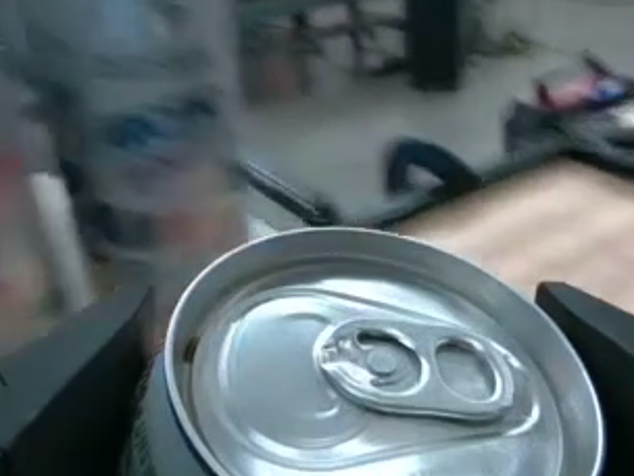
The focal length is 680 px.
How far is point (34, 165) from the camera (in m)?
0.218
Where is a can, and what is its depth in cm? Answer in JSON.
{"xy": [372, 435], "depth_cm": 8.3}
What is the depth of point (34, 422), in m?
0.066
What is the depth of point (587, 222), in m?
0.593
